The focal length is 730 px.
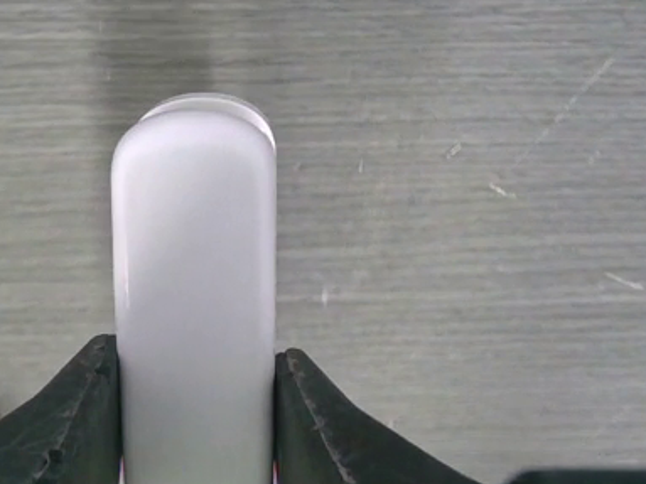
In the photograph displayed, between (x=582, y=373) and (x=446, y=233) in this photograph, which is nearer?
(x=446, y=233)

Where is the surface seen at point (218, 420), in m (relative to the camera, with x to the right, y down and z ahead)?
(-0.019, 0.032, 0.128)

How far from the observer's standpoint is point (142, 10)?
0.183m

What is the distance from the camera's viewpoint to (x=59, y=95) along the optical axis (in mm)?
186

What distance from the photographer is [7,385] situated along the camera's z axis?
0.209 m

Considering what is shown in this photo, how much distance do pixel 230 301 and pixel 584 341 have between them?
14.3cm

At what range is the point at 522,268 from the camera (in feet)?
0.724

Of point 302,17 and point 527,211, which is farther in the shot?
point 527,211

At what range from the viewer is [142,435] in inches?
4.98

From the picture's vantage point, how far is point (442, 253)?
0.216 metres

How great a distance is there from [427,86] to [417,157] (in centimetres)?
1.9

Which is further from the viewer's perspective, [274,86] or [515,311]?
[515,311]

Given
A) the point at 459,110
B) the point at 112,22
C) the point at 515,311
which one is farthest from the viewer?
the point at 515,311

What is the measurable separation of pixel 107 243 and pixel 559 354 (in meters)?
0.139

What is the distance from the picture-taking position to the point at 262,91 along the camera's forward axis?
193mm

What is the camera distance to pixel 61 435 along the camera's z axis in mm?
89

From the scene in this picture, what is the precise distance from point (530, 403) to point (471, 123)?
9.1 centimetres

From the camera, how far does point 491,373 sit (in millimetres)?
230

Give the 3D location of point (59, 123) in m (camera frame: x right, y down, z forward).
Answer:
(-0.070, -0.032, 0.188)

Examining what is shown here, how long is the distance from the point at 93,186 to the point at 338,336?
8.4cm

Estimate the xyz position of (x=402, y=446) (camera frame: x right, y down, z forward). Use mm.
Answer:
(10, 26, 93)

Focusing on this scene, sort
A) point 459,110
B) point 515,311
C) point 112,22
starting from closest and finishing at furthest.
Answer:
point 112,22
point 459,110
point 515,311
